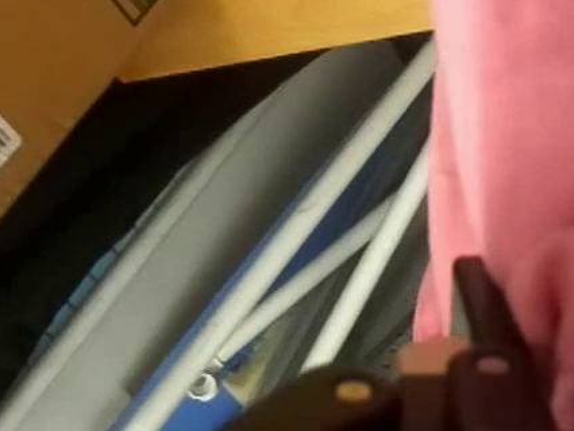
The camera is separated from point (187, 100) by 1.148 metres.
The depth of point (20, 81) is 0.647 metres.
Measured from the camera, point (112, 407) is 1.592 metres away.
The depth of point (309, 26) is 0.767 metres.
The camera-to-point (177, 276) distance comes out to 1.677 metres.
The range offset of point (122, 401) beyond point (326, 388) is 1.486 metres.
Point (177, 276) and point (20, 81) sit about 1.047 metres from each other.
